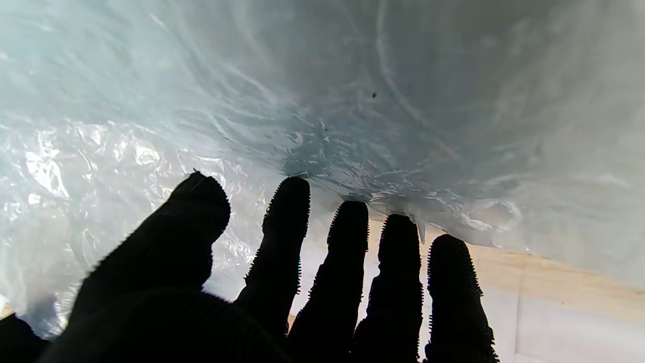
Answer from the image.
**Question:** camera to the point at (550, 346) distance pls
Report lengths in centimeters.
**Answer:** around 32.2 centimeters

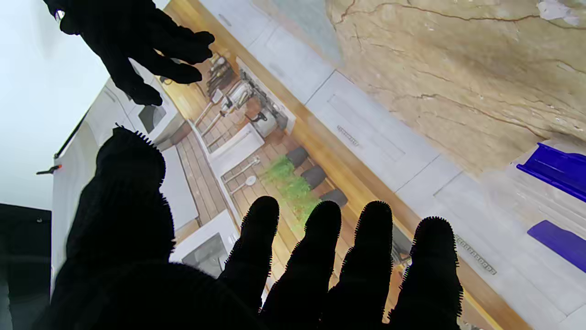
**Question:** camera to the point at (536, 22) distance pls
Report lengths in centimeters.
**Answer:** around 17.1 centimeters

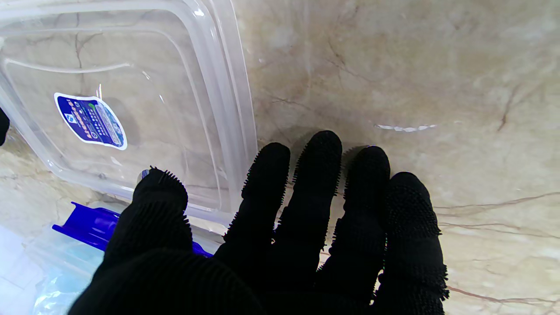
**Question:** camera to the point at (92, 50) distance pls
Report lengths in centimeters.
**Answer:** around 13.6 centimeters

